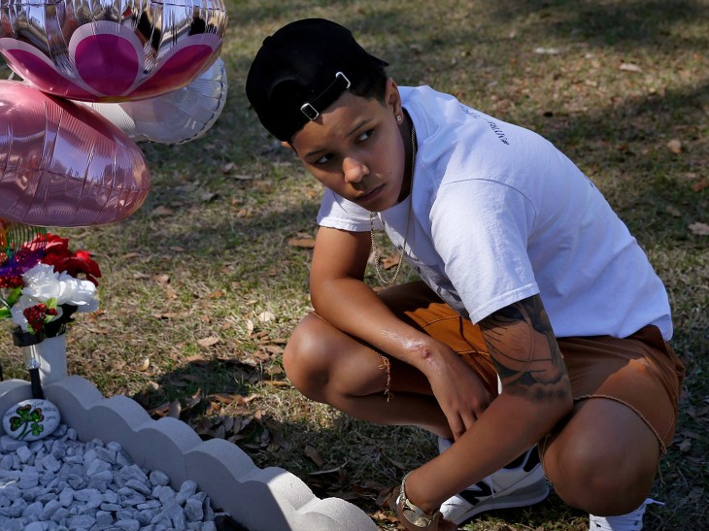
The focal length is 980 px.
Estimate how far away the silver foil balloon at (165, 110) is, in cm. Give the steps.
Endpoints: (87, 106), (223, 61)
Physical size ~ 36.4 cm
Size in the image = sqrt((223 - 87)**2 + (106 - 61)**2) = 143 px
Depth = focal length * physical size / size in the image = 980 * 36.4 / 143 = 249.5 cm
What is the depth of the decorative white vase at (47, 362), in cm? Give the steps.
Endpoints: (45, 338), (45, 385)
Physical size ~ 13.3 cm
Size in the image = 385 - 338 = 47 px
Depth = focal length * physical size / size in the image = 980 * 13.3 / 47 = 277.3 cm
